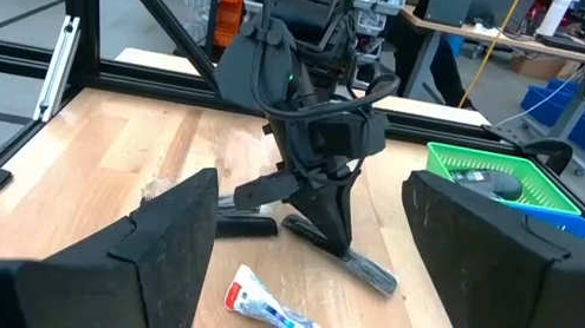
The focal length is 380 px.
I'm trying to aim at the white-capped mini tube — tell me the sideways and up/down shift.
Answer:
Left: 27 millimeters and down: 183 millimeters.
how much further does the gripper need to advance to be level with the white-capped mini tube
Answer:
135 millimeters.
